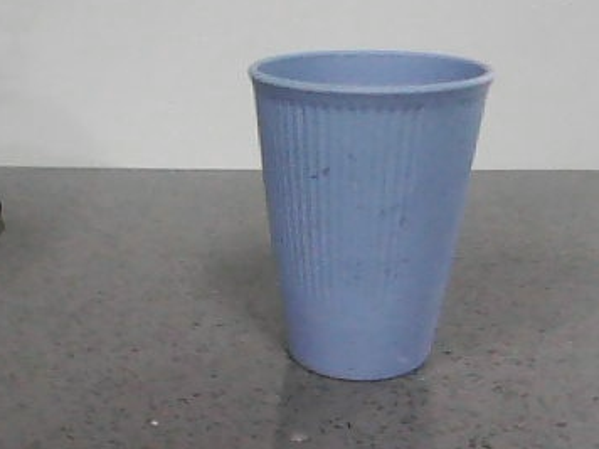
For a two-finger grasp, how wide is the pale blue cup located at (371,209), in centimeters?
Roughly 6.6 cm.
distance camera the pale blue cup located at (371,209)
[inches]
Roughly 10.6 in.
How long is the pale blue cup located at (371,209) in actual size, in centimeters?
Roughly 12.5 cm.
